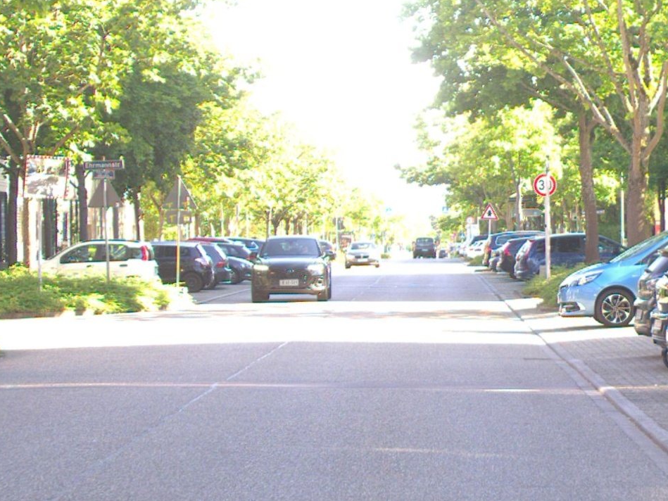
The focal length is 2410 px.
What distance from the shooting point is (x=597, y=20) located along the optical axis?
197 feet

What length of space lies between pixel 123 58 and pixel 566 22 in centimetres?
1250

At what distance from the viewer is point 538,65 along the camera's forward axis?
60896 millimetres

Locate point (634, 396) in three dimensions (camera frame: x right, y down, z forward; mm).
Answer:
(2821, 1366, 22561)

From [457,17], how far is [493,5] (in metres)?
10.6

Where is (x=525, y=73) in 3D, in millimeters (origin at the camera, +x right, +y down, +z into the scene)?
(5019, -4606, 63184)

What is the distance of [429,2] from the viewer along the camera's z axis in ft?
174

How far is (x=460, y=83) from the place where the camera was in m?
62.8

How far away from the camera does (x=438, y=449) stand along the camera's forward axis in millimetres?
16918

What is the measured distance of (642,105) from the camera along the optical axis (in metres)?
61.5

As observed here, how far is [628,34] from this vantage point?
56.0 metres

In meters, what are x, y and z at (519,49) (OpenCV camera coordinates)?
(4.36, -4.68, 56.57)

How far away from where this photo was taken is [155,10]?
52.4 metres

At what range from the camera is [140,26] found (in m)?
51.6

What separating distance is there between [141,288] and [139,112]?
41.7 ft
